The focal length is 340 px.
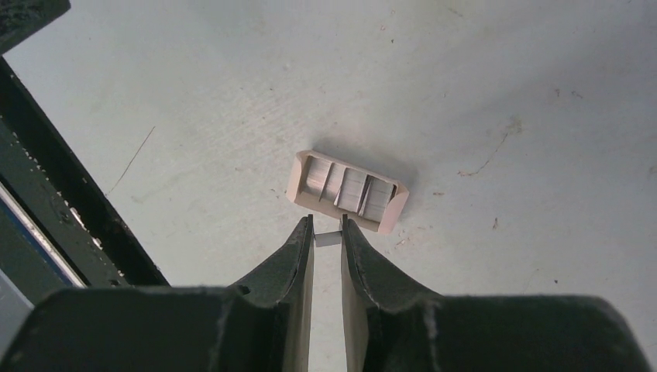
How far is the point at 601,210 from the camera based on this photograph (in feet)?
0.58

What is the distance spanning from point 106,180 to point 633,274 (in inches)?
13.45

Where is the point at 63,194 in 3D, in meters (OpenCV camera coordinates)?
(-0.204, 0.006, 0.252)

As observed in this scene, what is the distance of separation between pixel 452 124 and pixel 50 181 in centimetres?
28.6

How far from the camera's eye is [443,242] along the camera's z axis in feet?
0.67

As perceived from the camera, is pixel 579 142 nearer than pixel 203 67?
Yes

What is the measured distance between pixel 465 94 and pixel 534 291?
0.13 meters

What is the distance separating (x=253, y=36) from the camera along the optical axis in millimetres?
179

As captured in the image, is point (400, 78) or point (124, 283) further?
point (124, 283)

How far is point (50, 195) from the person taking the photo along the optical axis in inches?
10.01

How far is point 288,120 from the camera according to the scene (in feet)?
0.63

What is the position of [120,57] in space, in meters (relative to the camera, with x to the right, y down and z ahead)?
(-0.127, -0.077, 0.200)

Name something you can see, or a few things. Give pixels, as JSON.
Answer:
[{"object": "staples", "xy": [328, 239]}]

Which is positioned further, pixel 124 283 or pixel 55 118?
pixel 124 283

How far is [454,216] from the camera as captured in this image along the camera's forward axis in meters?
0.20

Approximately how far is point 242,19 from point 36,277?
11.66 inches

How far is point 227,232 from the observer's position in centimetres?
23.5

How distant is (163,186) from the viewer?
0.757 feet
